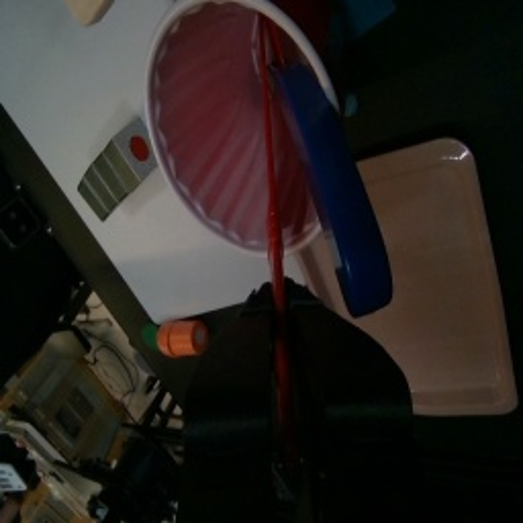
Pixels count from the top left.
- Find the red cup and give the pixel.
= [205, 123]
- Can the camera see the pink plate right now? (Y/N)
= Y
